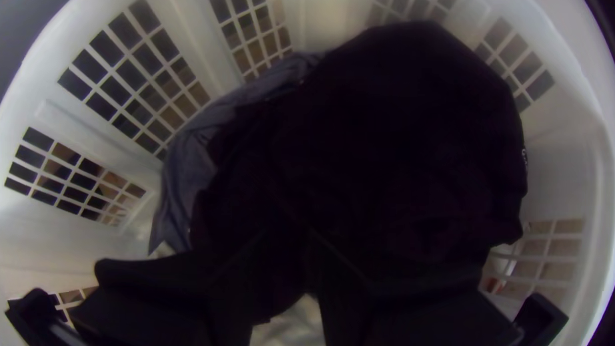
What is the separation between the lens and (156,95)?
0.19m

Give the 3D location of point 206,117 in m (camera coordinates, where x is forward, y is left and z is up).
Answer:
(0.246, 0.117, 0.065)

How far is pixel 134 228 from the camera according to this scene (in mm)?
261

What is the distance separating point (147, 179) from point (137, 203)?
0.05 metres

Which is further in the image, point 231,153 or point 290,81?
point 290,81

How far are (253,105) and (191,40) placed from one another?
10.3 cm

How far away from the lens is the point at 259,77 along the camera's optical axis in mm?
272

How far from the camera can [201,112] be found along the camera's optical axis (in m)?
0.25

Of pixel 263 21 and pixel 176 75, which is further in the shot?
pixel 263 21

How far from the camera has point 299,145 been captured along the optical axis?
191 mm

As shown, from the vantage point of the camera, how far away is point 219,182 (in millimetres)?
186

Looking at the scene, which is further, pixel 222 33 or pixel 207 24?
pixel 222 33

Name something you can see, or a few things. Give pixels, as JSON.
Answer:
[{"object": "dark cloth", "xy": [396, 145]}]

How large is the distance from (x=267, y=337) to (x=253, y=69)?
28.1cm

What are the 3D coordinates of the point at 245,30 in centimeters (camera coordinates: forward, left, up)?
(21.0, 6.5, 15.7)

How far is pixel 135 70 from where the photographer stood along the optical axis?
0.15 metres

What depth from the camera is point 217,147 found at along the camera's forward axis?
0.697 feet

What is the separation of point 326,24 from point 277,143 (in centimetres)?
18.6
